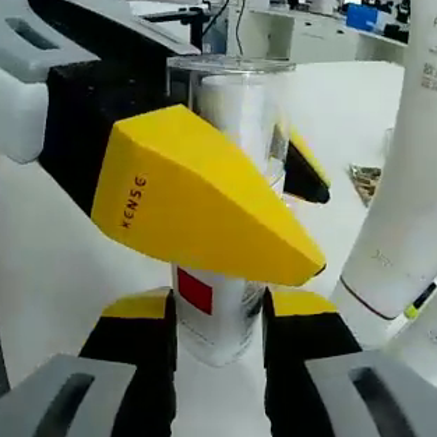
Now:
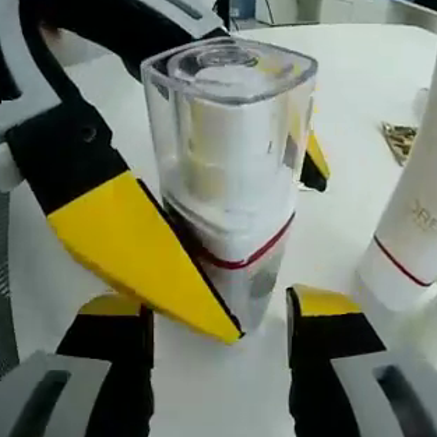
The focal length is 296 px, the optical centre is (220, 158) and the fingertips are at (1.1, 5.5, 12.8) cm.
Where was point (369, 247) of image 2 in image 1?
[336, 287]
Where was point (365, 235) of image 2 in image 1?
[332, 276]
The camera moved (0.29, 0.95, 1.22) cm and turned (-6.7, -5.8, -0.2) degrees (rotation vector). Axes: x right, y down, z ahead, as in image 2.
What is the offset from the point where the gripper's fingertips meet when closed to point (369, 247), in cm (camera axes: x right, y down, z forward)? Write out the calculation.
Same point in image 1: (336, 287)
Lens distortion: too large to triangulate
Estimated depth ≈ 13.3 cm
Right of the camera ≈ 7.6 cm
Down from the camera ≈ 4.6 cm
From the fingertips = (right, down, depth) - fingertips = (7.6, 4.6, 13.3) - (1.1, 5.5, 12.8) = (6.5, -0.9, 0.5) cm
Would the fingertips close on that exact spot? no
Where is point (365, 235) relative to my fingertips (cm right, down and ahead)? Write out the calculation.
Same point in image 1: (332, 276)
Lens distortion: too large to triangulate
Estimated depth ≈ 16.3 cm
Right of the camera ≈ 8.9 cm
Down from the camera ≈ 4.7 cm
From the fingertips = (right, down, depth) - fingertips = (8.9, 4.7, 16.3) - (1.1, 5.5, 12.8) = (7.8, -0.8, 3.5) cm
Would the fingertips close on that exact spot? no
